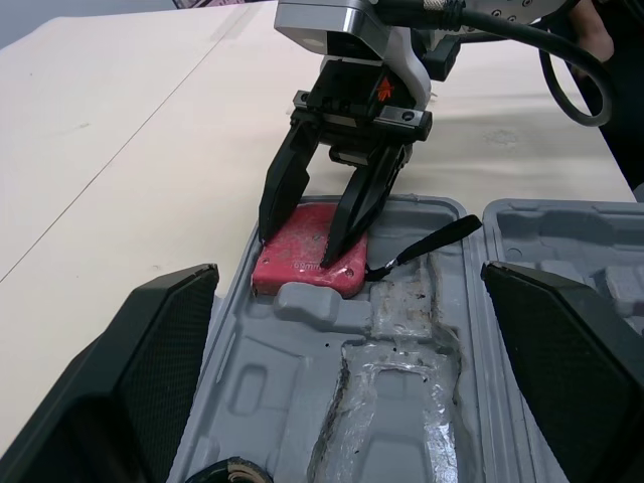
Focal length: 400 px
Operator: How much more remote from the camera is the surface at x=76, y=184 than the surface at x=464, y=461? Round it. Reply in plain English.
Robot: The depth of the surface at x=76, y=184 minus the depth of the surface at x=464, y=461 comes out to 19cm.
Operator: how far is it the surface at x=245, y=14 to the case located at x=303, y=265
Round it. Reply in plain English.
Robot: The distance separating the surface at x=245, y=14 and the case located at x=303, y=265 is roughly 52cm.
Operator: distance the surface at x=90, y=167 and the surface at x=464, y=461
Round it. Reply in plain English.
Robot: Straight-line distance, the surface at x=90, y=167 to the surface at x=464, y=461: 37cm.
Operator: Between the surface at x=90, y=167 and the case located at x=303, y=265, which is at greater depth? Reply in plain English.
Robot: Given the surface at x=90, y=167 and the case located at x=303, y=265, the farther one from the lens is the surface at x=90, y=167.
